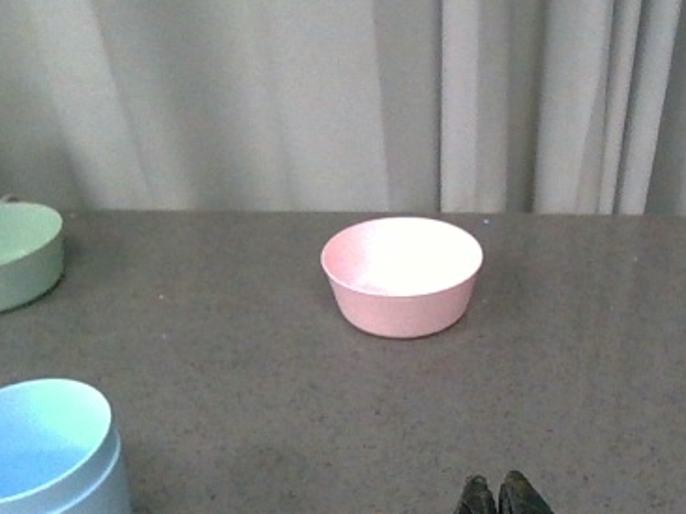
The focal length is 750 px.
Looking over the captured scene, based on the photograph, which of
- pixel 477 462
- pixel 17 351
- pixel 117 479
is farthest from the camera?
pixel 17 351

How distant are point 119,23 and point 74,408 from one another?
1.393 ft

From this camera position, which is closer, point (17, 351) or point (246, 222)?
point (17, 351)

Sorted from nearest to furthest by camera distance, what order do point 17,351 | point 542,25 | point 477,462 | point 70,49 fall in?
point 477,462, point 17,351, point 542,25, point 70,49

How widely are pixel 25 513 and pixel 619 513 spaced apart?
0.290 metres

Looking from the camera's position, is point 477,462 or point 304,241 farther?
point 304,241

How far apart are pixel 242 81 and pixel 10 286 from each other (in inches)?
10.53

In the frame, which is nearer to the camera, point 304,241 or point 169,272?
point 169,272

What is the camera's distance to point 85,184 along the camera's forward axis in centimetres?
77.8

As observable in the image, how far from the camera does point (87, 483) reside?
32.2 cm

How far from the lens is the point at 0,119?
775 mm

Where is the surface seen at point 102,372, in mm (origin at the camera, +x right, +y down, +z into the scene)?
(-166, 81, 536)

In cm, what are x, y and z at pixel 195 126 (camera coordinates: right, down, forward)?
(-13.7, -12.2, 74.2)

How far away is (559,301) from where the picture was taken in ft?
1.911

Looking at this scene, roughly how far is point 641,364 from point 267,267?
0.325m

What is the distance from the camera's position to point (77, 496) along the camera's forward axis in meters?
0.320

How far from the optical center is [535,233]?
2.275 ft

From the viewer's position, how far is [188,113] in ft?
2.413

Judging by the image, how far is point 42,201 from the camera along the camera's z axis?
811mm

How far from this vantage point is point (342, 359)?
530 mm

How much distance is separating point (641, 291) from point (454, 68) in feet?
0.816

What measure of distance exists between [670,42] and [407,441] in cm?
41.4

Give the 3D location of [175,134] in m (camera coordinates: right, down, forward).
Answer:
(-0.156, -0.114, 0.742)
